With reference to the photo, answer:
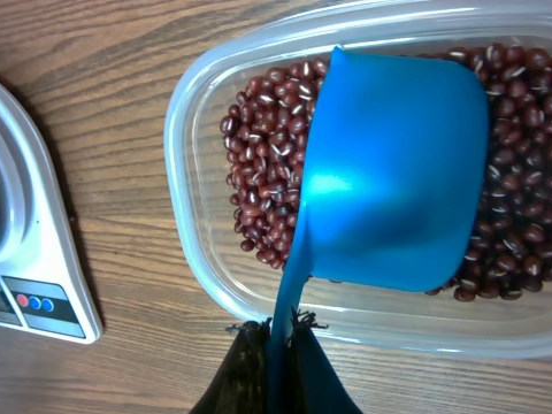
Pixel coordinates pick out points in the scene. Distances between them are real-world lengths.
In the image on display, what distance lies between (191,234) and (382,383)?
0.543ft

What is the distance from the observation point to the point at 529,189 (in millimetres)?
136

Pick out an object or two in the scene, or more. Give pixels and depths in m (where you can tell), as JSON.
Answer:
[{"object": "beans", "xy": [261, 161], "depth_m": 0.159}, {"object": "scoop", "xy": [393, 183], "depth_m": 0.115}, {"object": "clear tub", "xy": [192, 248]}]

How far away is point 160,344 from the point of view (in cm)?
29.7

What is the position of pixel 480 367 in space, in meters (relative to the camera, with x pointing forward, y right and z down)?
(0.209, 0.117, 0.092)

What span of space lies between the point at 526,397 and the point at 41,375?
0.413 meters

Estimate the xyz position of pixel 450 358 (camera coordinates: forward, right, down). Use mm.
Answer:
(214, 102, 89)

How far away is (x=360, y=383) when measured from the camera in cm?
24.2

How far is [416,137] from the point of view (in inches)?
4.56

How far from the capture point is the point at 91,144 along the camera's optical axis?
0.255 metres

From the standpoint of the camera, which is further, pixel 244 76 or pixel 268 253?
pixel 268 253

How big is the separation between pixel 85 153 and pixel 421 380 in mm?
265

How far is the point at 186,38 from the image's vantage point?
0.207m

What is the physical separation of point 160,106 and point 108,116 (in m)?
0.042

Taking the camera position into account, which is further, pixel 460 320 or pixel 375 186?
pixel 460 320

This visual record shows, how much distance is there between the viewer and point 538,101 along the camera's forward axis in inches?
4.91

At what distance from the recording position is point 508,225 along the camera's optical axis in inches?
5.58

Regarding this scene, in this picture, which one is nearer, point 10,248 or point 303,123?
point 303,123
